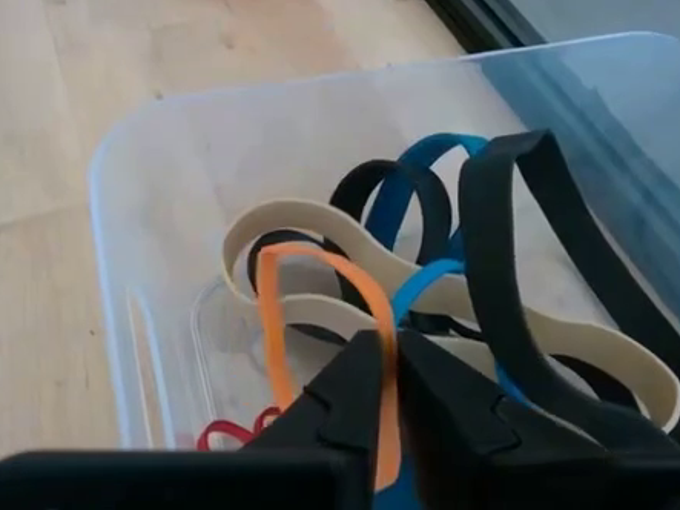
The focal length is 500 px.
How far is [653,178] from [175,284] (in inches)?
7.55

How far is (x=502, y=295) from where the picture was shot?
12.1 cm

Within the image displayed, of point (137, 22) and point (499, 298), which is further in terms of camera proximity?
point (137, 22)

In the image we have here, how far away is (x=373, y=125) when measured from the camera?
24.2 cm

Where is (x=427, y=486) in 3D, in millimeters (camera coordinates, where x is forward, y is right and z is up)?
(82, 15, -39)

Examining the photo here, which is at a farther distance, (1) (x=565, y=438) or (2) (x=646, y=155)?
(2) (x=646, y=155)

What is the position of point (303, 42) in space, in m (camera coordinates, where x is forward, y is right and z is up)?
(0.268, -0.020, 0.114)

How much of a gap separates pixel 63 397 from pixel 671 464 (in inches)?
6.95

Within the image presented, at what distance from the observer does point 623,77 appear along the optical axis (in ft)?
0.59

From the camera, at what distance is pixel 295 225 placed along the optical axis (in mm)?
161

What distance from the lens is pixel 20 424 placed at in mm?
157

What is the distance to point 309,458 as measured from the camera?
0.113 feet

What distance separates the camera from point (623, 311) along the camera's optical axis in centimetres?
19.0

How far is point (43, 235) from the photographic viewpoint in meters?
0.19

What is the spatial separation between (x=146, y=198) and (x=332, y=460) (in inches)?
7.54

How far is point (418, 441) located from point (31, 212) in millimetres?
184

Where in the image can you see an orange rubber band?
(303, 277)

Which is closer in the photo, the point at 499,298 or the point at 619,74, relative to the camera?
the point at 499,298
